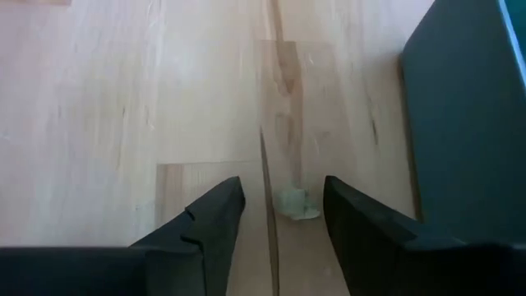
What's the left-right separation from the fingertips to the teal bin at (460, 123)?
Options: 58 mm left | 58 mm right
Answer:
58 mm right
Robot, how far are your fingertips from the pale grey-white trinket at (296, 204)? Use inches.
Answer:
0.3 in
